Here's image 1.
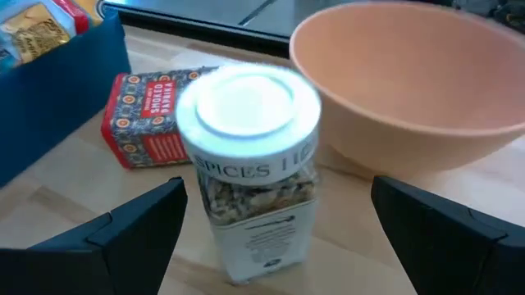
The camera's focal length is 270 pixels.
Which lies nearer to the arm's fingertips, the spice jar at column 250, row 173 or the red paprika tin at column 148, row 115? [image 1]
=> the spice jar
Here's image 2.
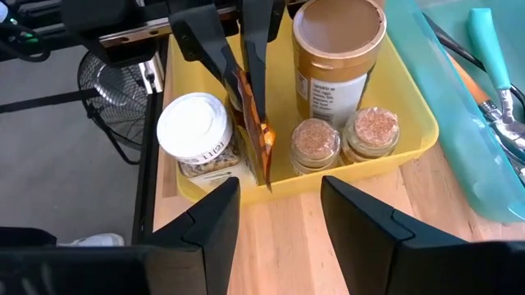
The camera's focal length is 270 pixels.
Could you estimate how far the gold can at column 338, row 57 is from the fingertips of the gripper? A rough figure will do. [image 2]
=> 10 cm
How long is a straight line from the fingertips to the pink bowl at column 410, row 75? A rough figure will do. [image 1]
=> 17 cm
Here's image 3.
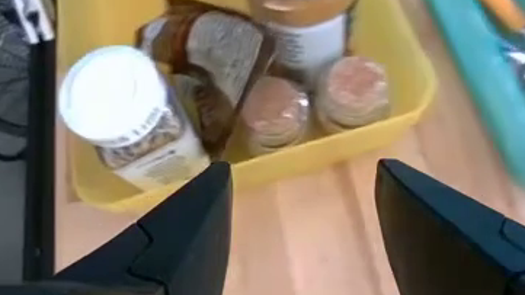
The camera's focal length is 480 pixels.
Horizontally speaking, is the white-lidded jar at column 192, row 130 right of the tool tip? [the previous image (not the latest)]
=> nope
